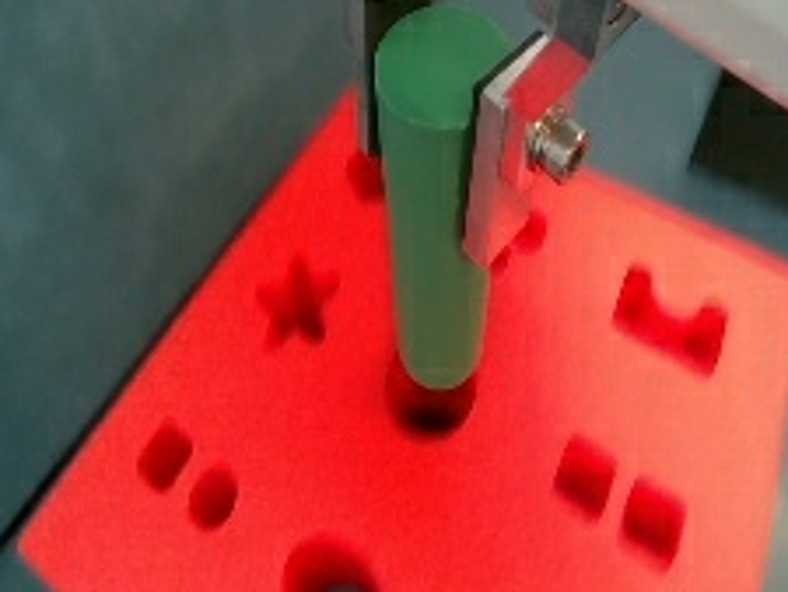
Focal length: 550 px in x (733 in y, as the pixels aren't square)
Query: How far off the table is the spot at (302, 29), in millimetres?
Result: approx. 38 millimetres
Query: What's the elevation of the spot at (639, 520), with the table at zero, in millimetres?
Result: approx. 33 millimetres
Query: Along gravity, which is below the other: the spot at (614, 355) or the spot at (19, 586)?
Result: the spot at (19, 586)
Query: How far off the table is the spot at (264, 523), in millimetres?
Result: approx. 49 millimetres
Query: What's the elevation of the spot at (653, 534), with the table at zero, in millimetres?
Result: approx. 32 millimetres
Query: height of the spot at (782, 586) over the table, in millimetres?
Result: approx. 0 millimetres
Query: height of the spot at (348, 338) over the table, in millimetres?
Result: approx. 49 millimetres
